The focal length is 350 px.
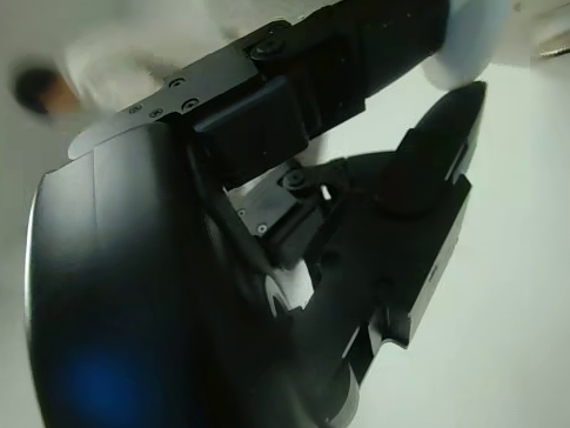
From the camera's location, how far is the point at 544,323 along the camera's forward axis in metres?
0.15

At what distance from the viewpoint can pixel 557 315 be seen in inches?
5.61

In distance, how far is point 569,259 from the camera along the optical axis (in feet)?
0.46

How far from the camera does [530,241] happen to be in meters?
0.16

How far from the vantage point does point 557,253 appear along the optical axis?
145 millimetres

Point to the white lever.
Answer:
[470, 32]
